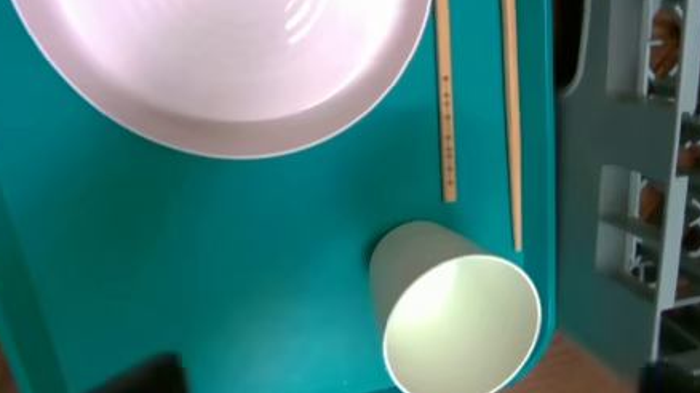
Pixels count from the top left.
Operator: Facing the lens head-on, would the pink plate at 226,19 be off to your left or right?
Robot: Right.
Operator: If the pink plate at 226,19 gets towed away from the middle of the image, which side goes last, right or left?
Robot: Right.
